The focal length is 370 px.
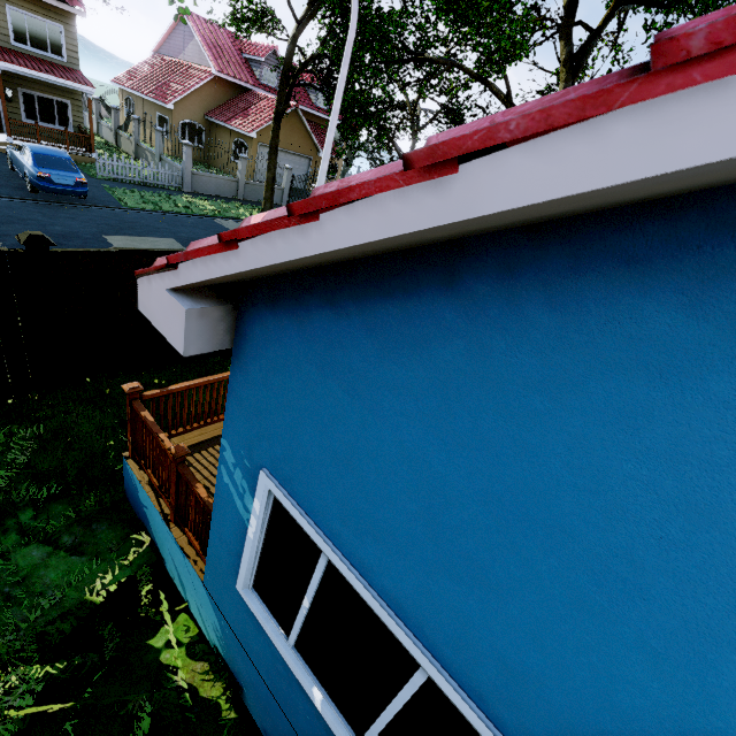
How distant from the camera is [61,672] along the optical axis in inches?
139

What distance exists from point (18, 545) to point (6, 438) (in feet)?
6.05

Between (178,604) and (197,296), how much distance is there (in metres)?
4.07

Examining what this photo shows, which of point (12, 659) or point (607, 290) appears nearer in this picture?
point (607, 290)

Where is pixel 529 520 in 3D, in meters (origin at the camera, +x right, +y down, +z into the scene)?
(0.55, 0.52, 1.26)

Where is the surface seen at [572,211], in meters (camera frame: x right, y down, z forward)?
(0.51, -0.39, 0.92)

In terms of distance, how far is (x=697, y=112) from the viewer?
599mm

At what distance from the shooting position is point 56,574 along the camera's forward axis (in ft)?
13.0

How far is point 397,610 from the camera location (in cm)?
181

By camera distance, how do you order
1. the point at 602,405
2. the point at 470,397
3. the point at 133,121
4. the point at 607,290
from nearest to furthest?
the point at 607,290 < the point at 602,405 < the point at 470,397 < the point at 133,121

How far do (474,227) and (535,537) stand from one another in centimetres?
104

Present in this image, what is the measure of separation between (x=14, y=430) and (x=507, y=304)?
695 centimetres

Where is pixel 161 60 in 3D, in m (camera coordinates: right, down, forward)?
(-17.30, -25.78, 30.84)

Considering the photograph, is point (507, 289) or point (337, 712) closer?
point (507, 289)

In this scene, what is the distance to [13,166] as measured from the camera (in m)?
14.7

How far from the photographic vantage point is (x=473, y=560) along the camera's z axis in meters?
1.45

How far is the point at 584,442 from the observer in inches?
43.0

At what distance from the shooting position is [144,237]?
13445mm

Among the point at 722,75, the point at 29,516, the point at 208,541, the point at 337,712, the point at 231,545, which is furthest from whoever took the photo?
the point at 29,516

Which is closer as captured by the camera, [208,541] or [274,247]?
[274,247]

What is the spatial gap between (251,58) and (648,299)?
3934 centimetres

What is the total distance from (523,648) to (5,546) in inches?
212

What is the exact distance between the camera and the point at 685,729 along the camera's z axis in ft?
3.55
